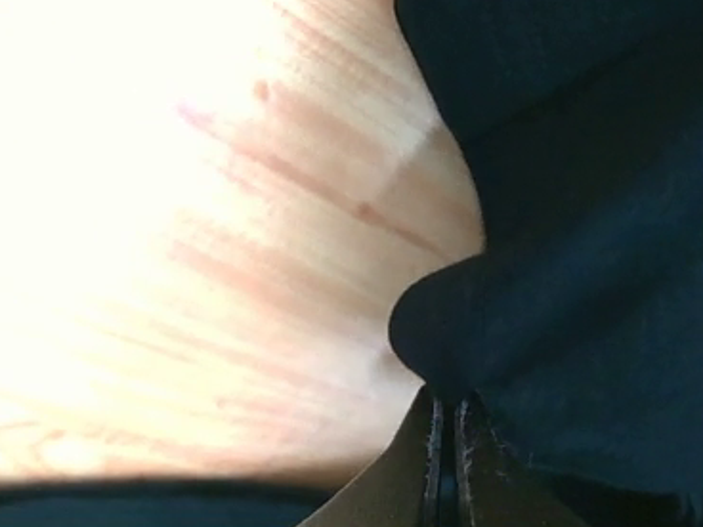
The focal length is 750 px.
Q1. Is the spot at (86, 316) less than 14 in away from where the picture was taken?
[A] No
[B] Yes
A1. B

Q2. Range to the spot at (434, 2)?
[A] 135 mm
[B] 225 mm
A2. A

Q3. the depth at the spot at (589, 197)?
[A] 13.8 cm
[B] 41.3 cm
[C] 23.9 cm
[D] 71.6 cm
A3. A

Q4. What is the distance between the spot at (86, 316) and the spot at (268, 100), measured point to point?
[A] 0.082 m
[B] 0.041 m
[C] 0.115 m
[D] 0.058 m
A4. D

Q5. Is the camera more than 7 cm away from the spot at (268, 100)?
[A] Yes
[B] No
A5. A

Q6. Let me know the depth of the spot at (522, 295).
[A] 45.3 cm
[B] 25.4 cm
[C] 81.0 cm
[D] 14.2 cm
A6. D

